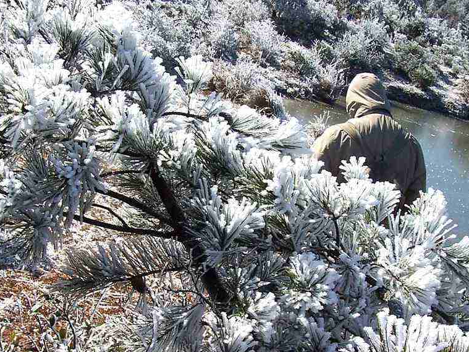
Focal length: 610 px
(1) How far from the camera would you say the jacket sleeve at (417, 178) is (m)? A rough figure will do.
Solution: 2.7 m.
